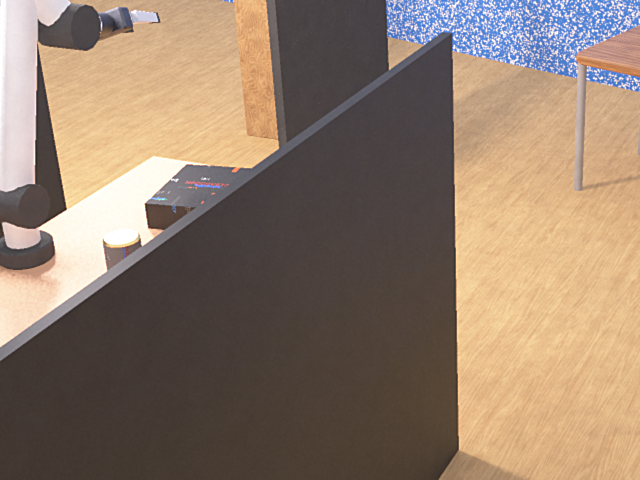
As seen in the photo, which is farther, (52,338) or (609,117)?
(609,117)

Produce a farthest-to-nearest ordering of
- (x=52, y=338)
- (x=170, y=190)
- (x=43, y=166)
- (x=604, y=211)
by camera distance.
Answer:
(x=604, y=211)
(x=43, y=166)
(x=170, y=190)
(x=52, y=338)

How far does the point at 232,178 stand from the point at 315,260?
58.7cm

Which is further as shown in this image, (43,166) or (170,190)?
(43,166)

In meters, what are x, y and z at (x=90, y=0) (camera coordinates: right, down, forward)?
(-1.277, -1.333, 6.530)

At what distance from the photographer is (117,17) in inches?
90.26

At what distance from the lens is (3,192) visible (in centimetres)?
217.5

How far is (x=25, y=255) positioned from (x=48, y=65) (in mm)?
3462

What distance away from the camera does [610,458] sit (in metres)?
2.574

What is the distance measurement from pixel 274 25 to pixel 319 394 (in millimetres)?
1806

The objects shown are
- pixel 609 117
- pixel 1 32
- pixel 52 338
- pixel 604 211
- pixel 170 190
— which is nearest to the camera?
pixel 52 338

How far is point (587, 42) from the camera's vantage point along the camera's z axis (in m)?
4.733

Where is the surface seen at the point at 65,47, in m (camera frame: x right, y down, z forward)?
(-0.471, -0.356, 2.172)

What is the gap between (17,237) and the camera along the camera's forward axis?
86.82 inches

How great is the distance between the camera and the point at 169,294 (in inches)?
59.50

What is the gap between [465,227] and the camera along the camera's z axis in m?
3.652

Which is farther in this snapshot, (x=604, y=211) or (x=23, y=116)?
(x=604, y=211)

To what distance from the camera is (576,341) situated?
3.014 meters

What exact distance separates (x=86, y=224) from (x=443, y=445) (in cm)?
89.5

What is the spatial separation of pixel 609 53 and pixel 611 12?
104.4 cm

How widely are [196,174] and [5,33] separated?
0.502m

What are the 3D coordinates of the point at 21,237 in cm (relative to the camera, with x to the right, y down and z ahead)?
(-56.1, -0.5, 220.7)

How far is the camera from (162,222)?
7.623 feet
